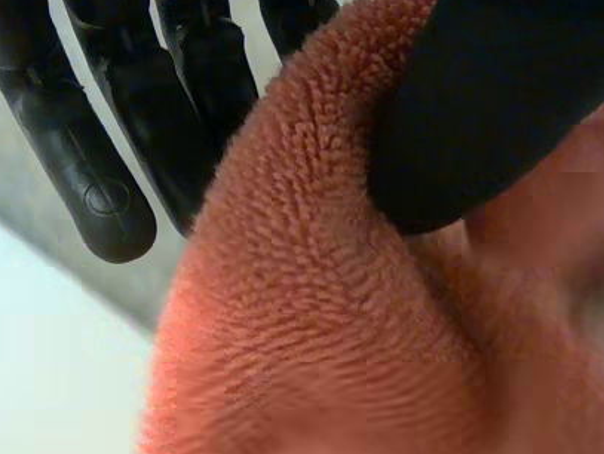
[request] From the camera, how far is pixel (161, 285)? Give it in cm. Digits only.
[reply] 50.2
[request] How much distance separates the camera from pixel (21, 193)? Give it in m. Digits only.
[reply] 0.502
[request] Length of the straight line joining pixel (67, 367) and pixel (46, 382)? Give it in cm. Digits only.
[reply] 2.0
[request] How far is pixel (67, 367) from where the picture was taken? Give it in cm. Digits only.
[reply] 47.3
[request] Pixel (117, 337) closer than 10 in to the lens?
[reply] no
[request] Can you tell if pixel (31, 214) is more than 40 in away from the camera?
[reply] no
